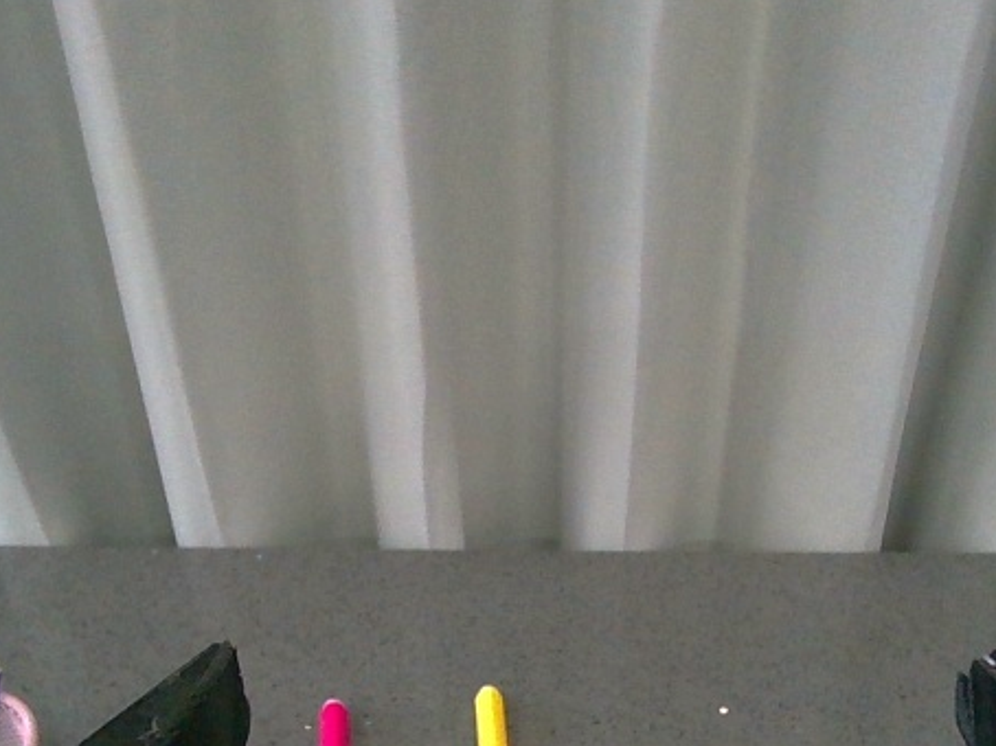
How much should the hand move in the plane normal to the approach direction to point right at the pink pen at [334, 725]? 11.1 cm to the left; 28.9 cm down
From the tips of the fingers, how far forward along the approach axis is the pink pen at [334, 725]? ~27.2 cm
